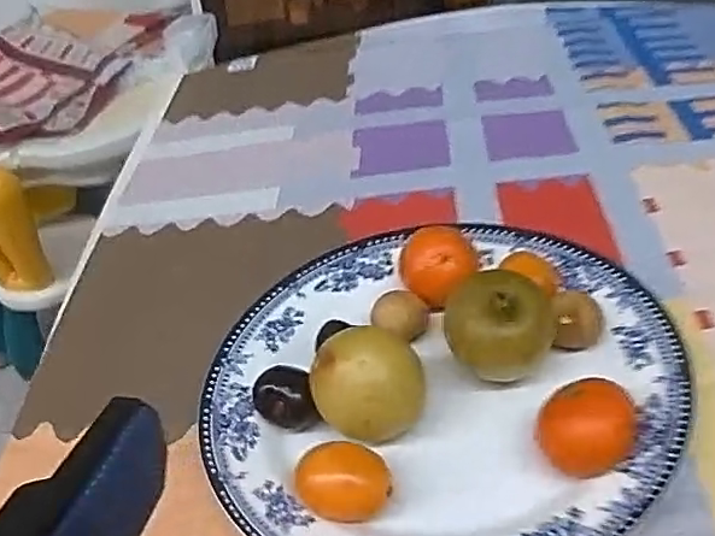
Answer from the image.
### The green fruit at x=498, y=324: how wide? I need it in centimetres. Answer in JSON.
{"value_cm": 4.7}

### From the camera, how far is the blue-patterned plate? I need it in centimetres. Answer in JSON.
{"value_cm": 26.9}

